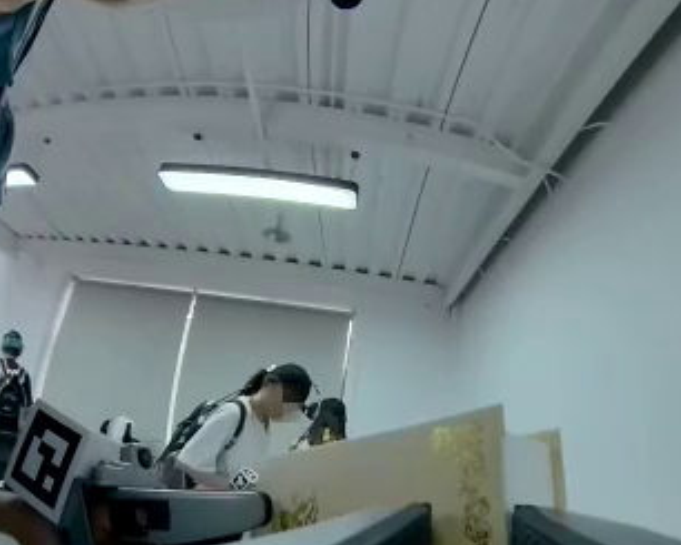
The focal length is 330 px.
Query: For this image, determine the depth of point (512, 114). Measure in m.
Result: 1.56
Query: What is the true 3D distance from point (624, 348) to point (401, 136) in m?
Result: 1.50
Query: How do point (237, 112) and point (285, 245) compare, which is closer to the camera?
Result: point (237, 112)
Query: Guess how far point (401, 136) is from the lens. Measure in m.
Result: 1.79
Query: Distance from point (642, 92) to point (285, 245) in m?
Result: 2.93
